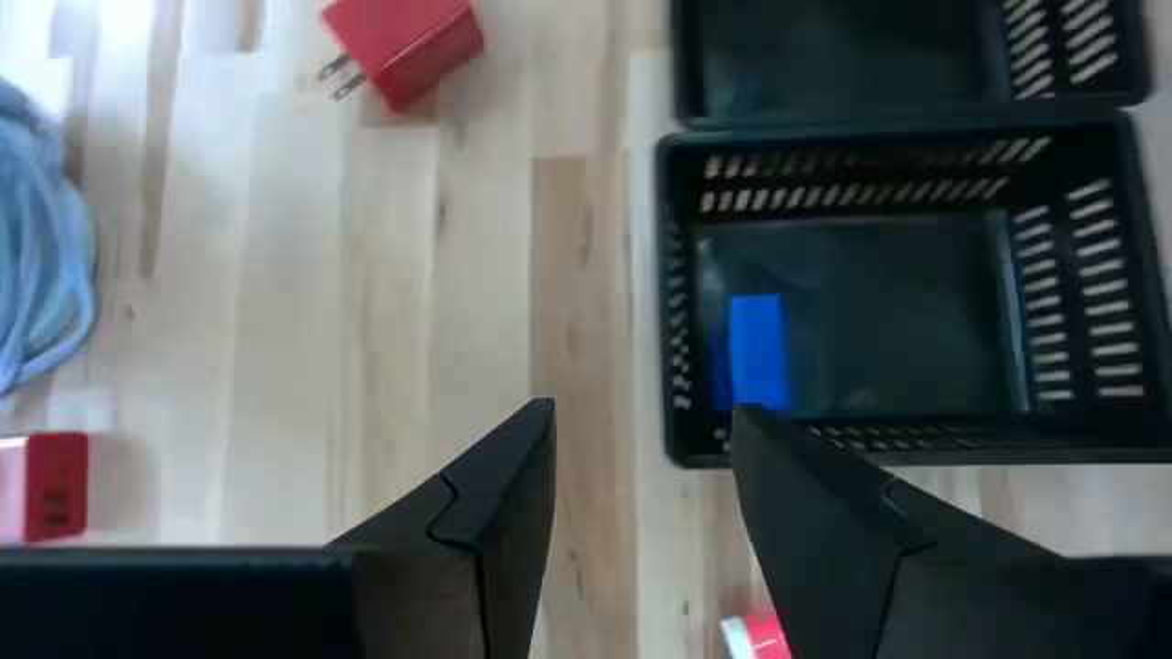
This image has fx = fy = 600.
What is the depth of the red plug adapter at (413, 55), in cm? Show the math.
Real size ≈ 5.7 cm
Endpoints: (343, 55), (473, 55)
Apparent size = 473 - 343 = 130 px
Distance from the camera = focal length * real size / apparent size = 600 * 5.7 / 130 = 26.3 cm
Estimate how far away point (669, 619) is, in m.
0.236
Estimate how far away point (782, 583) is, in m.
0.084
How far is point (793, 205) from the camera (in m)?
0.249
